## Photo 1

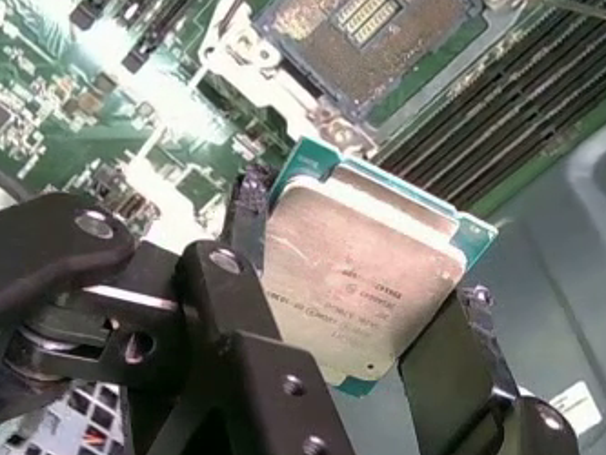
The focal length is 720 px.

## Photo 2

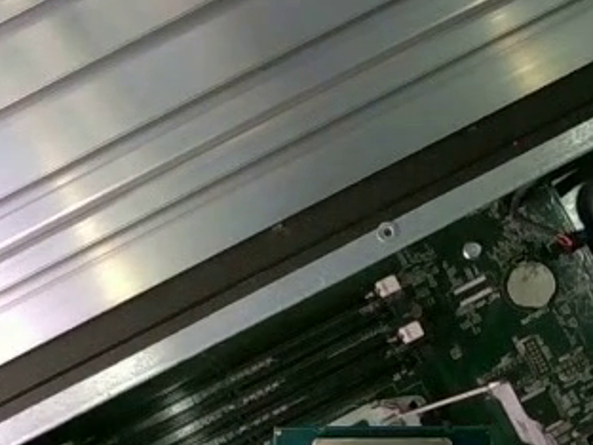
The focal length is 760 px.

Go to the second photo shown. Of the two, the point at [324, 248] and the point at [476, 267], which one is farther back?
The point at [476, 267]
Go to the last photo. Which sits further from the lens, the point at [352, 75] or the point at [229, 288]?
The point at [352, 75]
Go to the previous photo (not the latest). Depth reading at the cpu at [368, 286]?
0.149 metres
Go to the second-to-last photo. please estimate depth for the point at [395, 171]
0.276 metres
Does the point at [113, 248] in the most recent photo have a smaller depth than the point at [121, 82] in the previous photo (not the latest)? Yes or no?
No
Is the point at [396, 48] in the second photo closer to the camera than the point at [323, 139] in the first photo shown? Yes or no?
No
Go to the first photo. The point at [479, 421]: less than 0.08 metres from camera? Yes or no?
No
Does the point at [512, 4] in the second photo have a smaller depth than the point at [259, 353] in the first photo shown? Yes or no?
No
